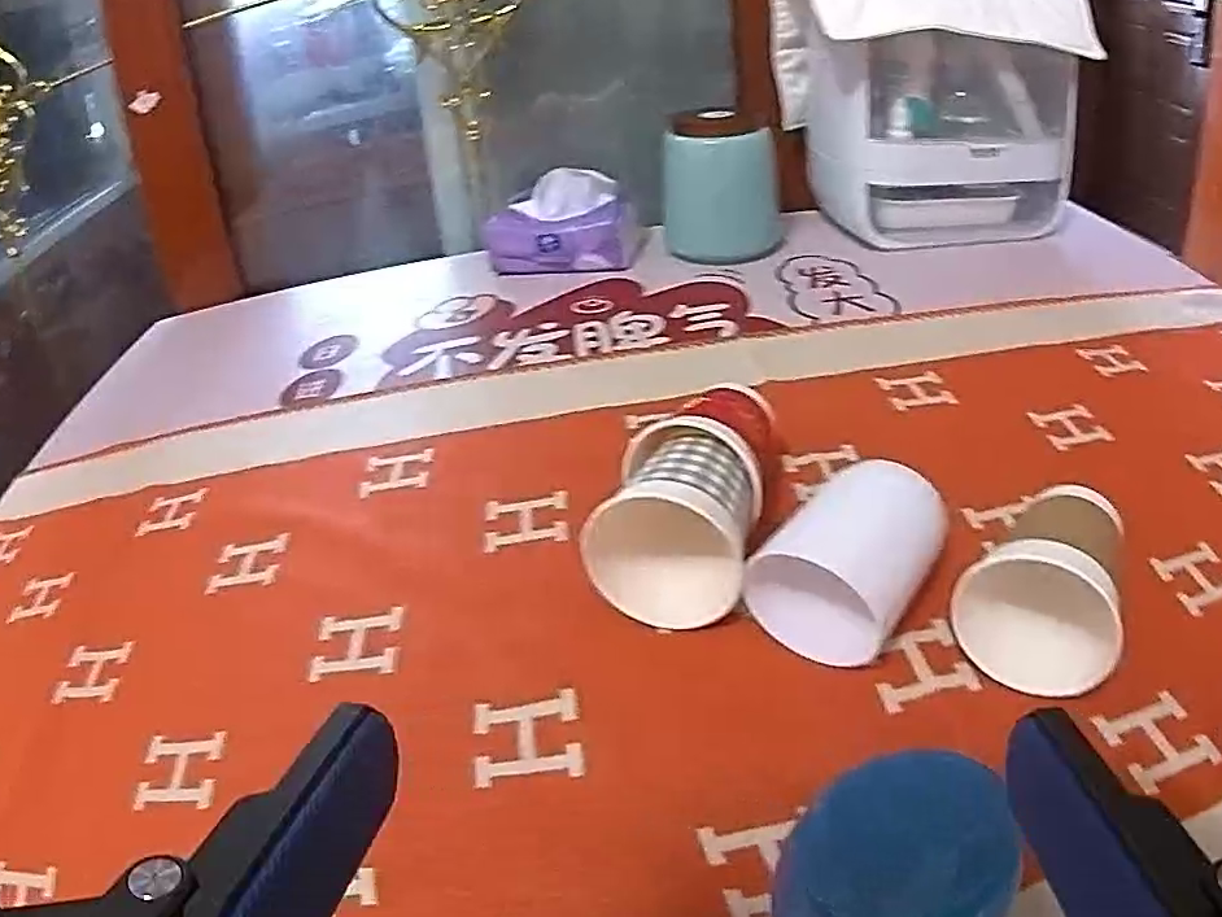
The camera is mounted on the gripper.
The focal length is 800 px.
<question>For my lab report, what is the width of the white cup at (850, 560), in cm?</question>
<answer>6.3 centimeters</answer>
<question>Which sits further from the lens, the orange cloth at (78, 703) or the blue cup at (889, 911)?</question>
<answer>the orange cloth</answer>
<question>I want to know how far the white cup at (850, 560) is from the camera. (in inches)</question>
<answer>12.4 inches</answer>
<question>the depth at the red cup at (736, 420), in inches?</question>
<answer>15.7 inches</answer>
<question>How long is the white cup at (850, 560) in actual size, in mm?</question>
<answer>99 millimeters</answer>
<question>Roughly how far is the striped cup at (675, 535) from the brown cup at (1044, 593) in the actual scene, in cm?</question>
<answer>16.1 centimeters</answer>
